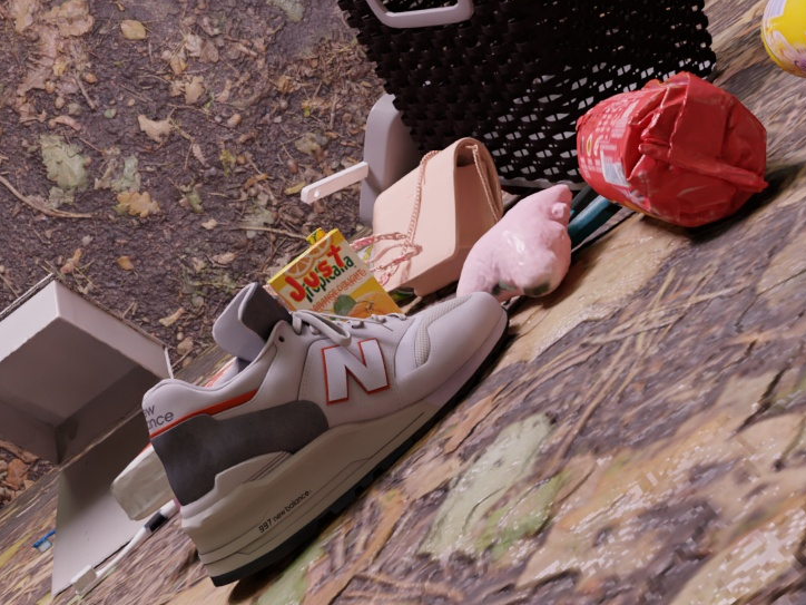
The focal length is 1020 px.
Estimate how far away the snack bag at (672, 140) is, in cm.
59.2
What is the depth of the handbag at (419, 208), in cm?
91.6
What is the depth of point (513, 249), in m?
0.650
